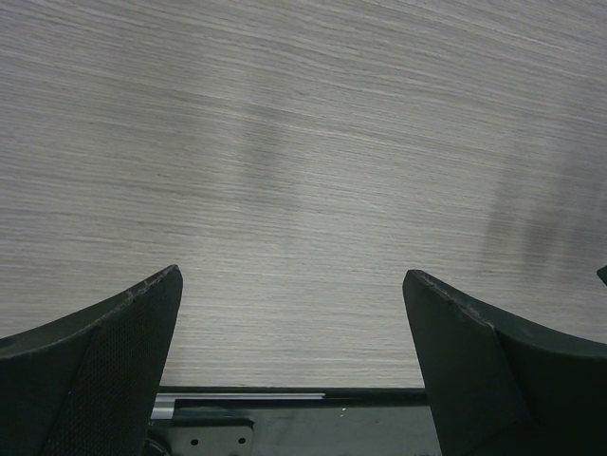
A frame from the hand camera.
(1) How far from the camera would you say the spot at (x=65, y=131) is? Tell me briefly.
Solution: Around 0.245 metres.
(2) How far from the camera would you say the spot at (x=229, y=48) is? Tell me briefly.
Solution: Around 0.257 metres.
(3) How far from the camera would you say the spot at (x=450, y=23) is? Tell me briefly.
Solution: Around 0.290 metres.
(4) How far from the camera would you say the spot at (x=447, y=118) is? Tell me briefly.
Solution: Around 0.308 metres.
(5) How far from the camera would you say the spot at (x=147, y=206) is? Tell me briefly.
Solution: Around 0.268 metres.
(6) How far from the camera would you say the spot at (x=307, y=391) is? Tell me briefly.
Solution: Around 0.339 metres.
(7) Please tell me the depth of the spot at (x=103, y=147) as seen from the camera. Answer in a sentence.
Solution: It's roughly 0.253 metres from the lens.
